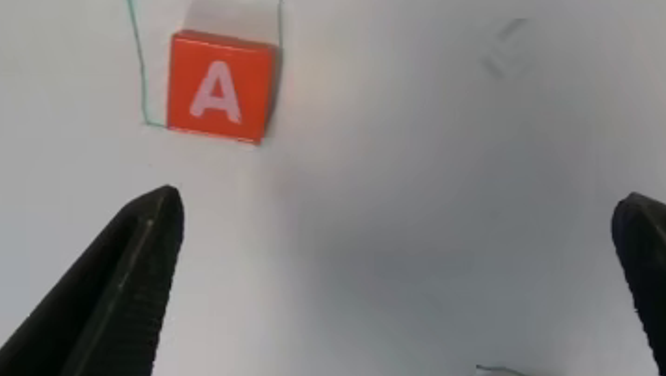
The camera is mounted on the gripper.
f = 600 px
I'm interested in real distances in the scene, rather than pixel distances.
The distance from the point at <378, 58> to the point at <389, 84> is 0.009 meters.
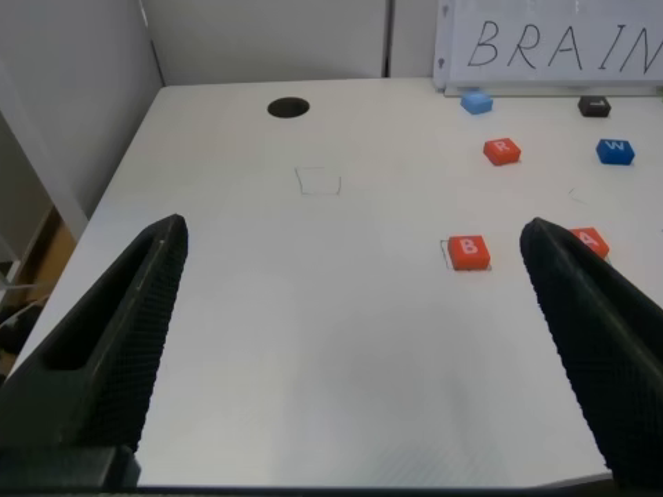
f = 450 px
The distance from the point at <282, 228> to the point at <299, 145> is 0.149 meters.
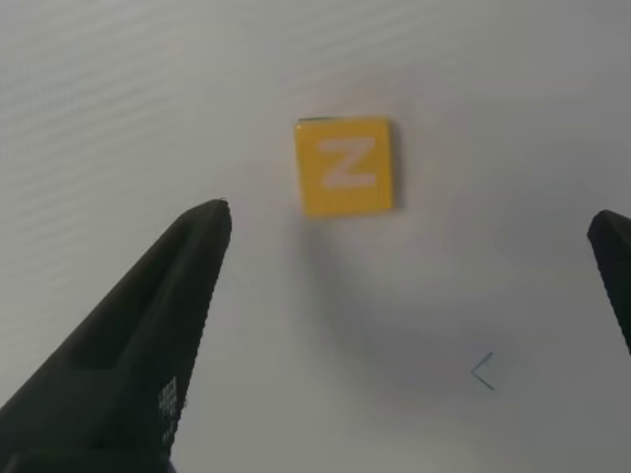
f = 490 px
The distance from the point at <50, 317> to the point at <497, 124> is 0.175 meters.
